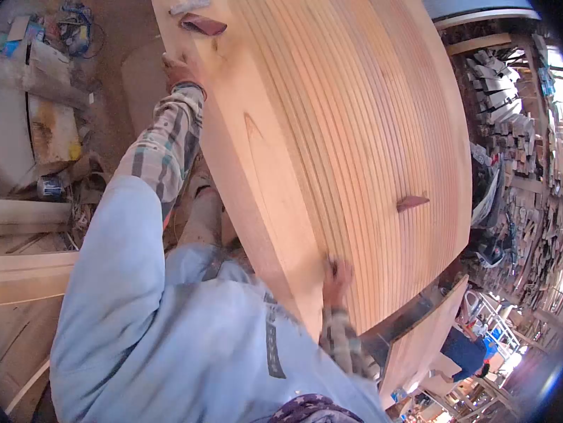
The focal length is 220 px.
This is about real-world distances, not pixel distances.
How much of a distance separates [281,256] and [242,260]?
0.105m

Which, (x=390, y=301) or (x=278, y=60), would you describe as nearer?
(x=278, y=60)

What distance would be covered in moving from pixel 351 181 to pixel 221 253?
0.387 metres

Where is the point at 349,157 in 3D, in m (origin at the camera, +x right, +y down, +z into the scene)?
(0.177, -0.137, 0.526)

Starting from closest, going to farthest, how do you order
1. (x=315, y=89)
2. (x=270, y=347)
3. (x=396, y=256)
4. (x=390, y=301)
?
(x=270, y=347), (x=315, y=89), (x=396, y=256), (x=390, y=301)

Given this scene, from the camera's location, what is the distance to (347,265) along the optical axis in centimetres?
53.9

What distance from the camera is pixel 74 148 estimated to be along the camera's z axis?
0.737 meters

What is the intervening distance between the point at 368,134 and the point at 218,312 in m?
0.545

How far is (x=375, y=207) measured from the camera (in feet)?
1.950

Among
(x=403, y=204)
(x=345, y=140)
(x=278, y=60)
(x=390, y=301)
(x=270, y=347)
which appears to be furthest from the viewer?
(x=390, y=301)

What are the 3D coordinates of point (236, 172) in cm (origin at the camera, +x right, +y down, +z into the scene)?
(-9.7, -8.4, 45.8)

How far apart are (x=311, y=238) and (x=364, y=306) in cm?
39.5

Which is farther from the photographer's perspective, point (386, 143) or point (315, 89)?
point (386, 143)

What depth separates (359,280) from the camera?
2.145 feet

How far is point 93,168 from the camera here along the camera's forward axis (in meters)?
0.813

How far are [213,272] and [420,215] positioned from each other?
70.5cm

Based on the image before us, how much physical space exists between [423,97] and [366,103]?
0.992 ft

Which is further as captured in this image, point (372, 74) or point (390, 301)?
point (390, 301)

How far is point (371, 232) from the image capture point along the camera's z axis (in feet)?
2.010

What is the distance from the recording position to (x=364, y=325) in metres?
0.745

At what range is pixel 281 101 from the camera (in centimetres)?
44.4

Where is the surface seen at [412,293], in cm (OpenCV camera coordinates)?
(60.4, 37.4, 80.4)

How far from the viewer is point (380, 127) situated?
1.757 feet
